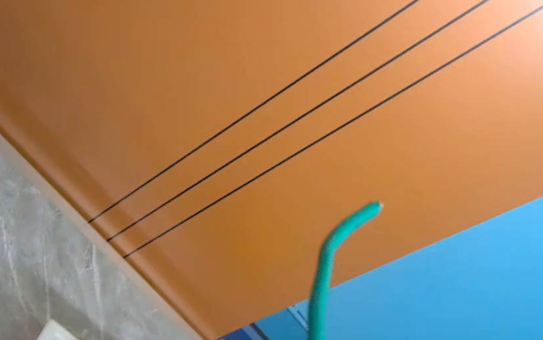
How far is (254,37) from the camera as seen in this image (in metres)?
0.484

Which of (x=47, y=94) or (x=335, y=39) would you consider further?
(x=47, y=94)

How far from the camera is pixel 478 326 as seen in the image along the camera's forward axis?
25.98 inches

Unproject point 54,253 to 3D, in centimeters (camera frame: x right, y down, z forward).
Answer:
(-27.3, 9.7, 54.8)

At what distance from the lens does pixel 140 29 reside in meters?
0.494

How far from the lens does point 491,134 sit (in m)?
0.506

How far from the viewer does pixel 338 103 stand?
0.510 metres

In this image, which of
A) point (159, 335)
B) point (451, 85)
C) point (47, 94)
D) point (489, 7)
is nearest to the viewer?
point (489, 7)

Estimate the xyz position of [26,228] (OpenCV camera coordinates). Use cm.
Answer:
(-29.8, 6.6, 53.0)

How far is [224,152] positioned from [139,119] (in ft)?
0.367

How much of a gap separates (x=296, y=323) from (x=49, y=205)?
0.397 m

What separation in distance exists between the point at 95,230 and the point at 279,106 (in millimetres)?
320

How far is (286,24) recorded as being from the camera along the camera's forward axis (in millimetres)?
473

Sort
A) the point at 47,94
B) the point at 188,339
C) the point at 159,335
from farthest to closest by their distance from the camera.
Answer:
1. the point at 188,339
2. the point at 159,335
3. the point at 47,94

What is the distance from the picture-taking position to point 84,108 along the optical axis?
1.810 feet

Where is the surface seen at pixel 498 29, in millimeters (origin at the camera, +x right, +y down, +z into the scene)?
(227, -132, 451)

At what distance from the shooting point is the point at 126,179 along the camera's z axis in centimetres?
59.9

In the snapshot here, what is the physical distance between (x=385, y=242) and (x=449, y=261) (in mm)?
93

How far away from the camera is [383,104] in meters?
0.505

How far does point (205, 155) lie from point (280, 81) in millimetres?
135

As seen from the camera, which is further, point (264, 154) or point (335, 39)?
point (264, 154)

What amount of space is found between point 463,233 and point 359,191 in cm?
14.8

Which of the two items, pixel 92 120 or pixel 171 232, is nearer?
pixel 92 120
